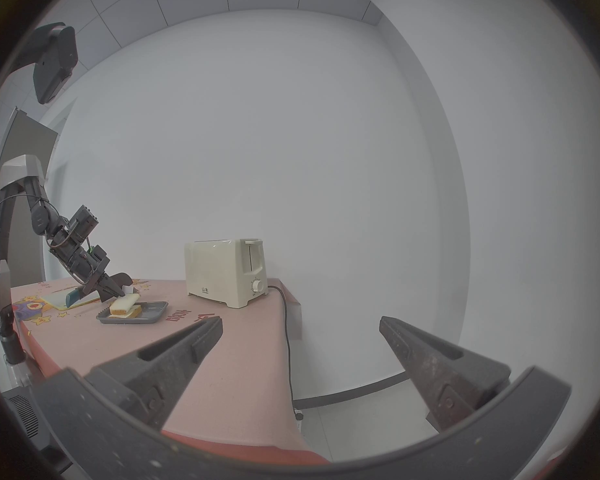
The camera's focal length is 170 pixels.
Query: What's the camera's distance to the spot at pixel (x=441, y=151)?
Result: 74.1cm.
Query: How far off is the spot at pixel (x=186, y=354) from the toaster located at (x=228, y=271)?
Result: 32.9cm.
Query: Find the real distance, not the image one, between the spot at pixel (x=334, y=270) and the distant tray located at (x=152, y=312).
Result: 63.2cm.
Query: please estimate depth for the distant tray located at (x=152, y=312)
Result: 27.8cm.
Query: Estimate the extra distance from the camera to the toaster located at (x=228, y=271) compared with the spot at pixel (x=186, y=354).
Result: 30.9cm.
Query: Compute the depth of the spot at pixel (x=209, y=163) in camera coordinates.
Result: 64.1cm.
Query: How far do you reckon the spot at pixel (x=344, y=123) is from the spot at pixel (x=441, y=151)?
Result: 62.7cm.
